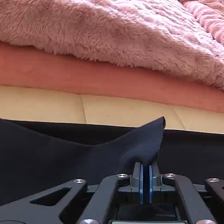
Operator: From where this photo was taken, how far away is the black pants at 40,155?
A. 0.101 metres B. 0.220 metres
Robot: B.
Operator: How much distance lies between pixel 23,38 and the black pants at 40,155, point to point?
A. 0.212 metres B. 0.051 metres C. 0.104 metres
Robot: A.
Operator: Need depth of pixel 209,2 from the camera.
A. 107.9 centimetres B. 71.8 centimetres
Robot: A.
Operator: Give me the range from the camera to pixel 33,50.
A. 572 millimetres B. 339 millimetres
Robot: B.
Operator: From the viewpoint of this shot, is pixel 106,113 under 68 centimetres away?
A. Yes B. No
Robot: A.
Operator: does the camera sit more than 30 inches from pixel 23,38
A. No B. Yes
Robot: A.
